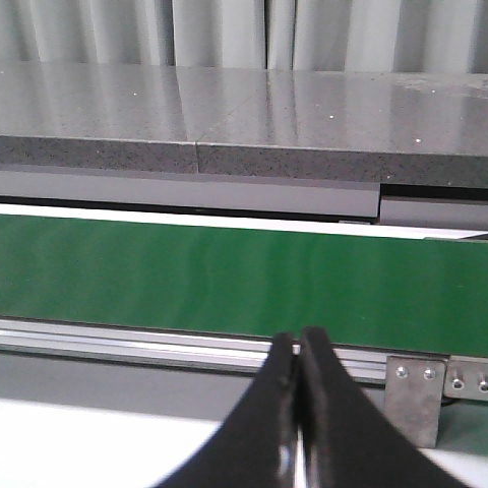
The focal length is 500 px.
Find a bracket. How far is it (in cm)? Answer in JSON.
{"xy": [414, 378], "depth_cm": 30.0}
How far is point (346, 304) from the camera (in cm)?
34.3
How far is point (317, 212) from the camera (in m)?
0.637
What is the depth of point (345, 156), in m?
0.584
